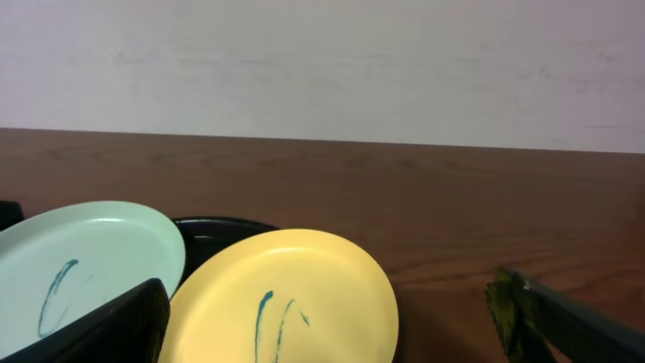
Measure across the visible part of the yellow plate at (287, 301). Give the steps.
True size ≈ 17.8 cm
Edge pixels: (174, 296), (393, 296)
Size in pixels = 393 − 174 = 219 px
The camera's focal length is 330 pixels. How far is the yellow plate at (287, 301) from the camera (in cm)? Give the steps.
Distance = focal length × true size / size in pixels = 330 × 17.8 / 219 = 26.8 cm
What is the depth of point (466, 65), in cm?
53.4
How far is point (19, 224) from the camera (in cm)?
31.0
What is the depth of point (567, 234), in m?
0.385
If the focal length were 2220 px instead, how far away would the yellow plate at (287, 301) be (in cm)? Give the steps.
Distance = focal length × true size / size in pixels = 2220 × 17.8 / 219 = 180.4 cm
